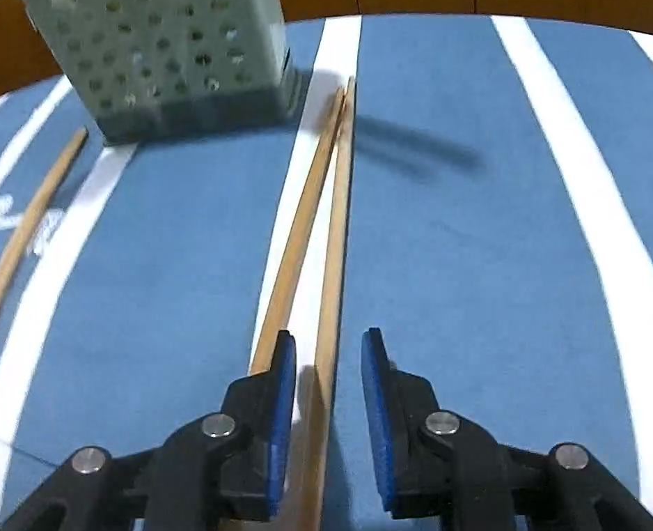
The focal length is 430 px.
Ranking the point at [280, 324] and the point at [14, 524] by depth, the farther comes out as the point at [280, 324].
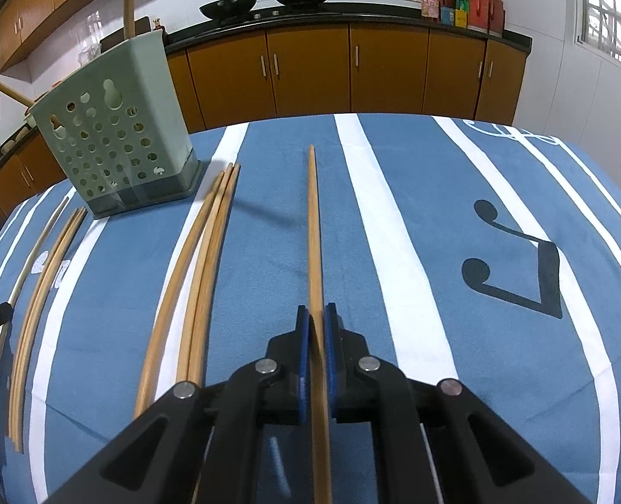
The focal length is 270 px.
Ranking the point at [134, 157] and the point at [500, 404] by depth, the farther comes out as the point at [134, 157].
